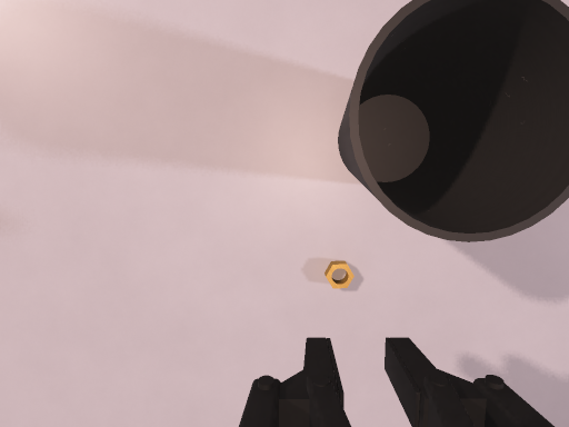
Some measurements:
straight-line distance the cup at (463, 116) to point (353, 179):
7.2 cm.
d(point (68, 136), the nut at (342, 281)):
20.0 cm.
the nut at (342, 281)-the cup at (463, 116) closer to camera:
The cup.
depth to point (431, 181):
19.7 cm.
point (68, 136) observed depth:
22.7 cm.
